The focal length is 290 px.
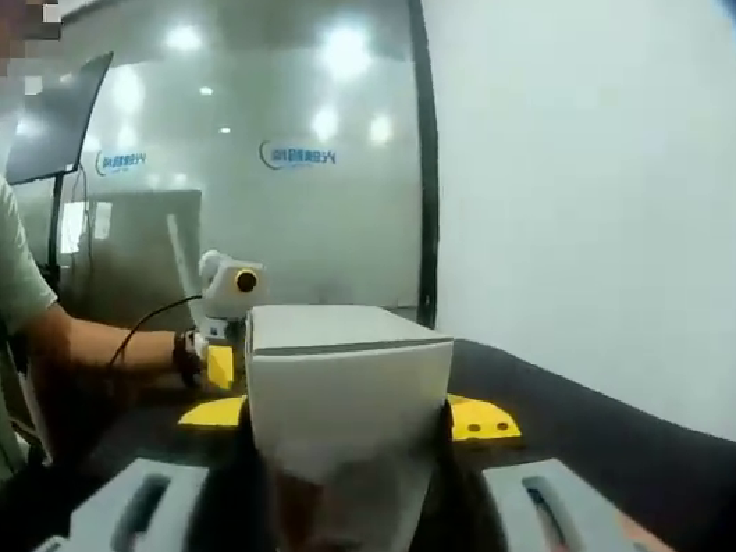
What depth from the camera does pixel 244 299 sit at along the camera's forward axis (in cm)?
29.7

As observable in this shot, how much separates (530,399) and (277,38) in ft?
4.227

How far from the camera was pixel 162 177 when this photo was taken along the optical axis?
0.753 m

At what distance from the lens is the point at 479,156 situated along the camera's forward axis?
2.326 ft

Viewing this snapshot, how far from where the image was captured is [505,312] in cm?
63.0

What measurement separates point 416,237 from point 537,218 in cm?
49.4

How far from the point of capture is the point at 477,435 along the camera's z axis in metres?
0.079

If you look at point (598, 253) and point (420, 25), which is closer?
point (598, 253)

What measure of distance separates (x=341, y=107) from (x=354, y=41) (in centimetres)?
33.3

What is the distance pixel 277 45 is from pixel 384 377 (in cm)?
117.0

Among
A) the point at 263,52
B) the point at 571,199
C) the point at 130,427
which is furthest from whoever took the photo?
the point at 263,52

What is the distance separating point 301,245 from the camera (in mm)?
890

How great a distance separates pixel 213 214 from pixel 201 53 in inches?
25.72

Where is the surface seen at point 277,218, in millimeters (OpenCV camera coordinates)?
(-278, -175, 864)

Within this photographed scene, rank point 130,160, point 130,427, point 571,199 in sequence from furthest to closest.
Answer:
1. point 130,160
2. point 571,199
3. point 130,427

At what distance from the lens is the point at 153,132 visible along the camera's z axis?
719 millimetres

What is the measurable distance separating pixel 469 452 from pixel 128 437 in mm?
348

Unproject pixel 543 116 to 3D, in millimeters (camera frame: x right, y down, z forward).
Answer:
(371, -324, 464)

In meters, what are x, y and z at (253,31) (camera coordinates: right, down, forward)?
(-0.419, -0.927, 0.760)

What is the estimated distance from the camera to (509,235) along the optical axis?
617mm

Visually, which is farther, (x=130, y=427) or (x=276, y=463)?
(x=130, y=427)

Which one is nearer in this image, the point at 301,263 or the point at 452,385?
the point at 452,385

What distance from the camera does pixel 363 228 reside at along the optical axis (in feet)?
3.065
